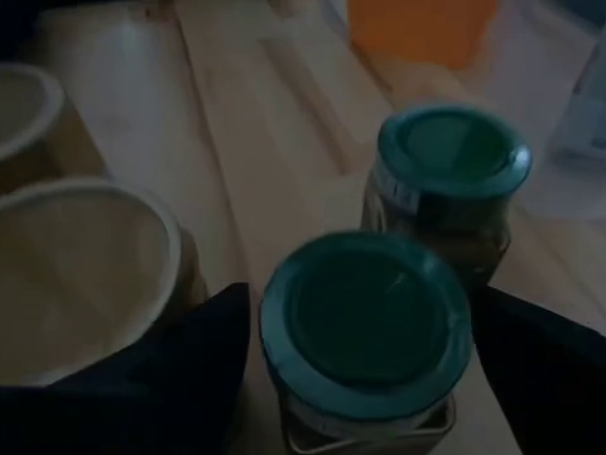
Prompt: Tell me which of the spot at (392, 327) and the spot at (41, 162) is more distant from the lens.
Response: The spot at (41, 162)

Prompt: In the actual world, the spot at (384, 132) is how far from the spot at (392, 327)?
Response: Around 65 millimetres

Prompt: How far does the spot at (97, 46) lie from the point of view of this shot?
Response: Around 386 millimetres

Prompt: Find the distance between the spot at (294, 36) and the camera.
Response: Around 390 millimetres

